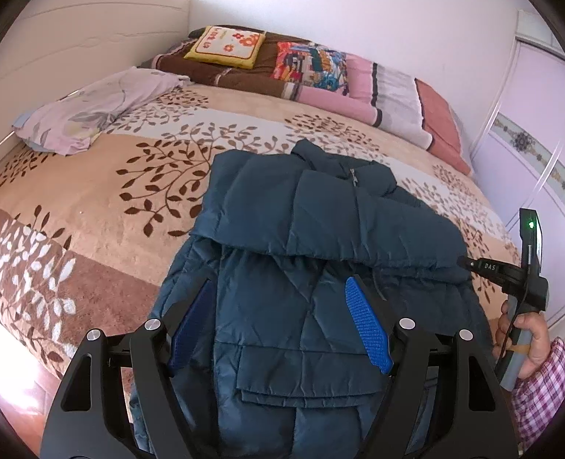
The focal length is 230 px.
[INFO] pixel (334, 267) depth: 27.4cm.
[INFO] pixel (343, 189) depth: 32.8cm.
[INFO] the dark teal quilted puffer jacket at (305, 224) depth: 26.9cm.
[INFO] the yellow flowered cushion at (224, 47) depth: 80.7cm.
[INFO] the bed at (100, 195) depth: 28.1cm.
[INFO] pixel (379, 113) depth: 87.0cm.
